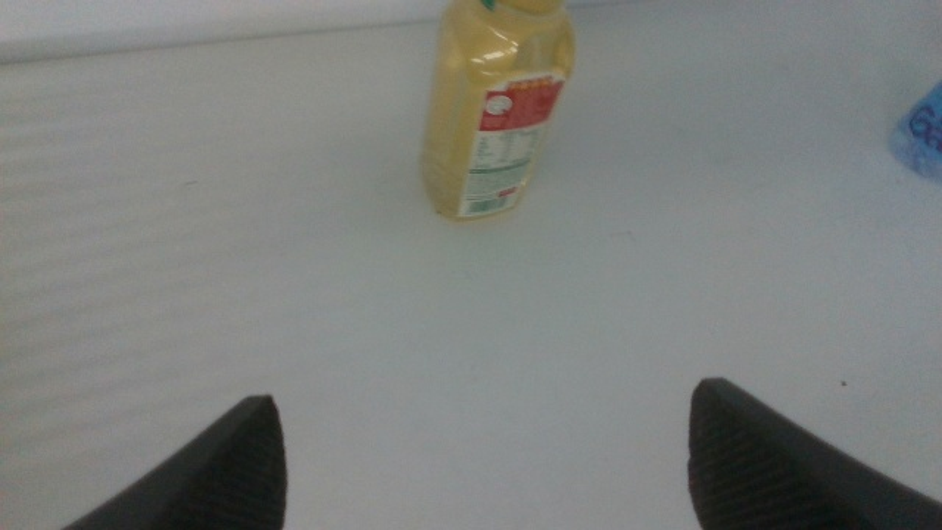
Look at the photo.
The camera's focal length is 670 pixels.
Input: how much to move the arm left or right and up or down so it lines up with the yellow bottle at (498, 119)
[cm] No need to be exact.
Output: Go 1 centimetre right and 2 centimetres up.
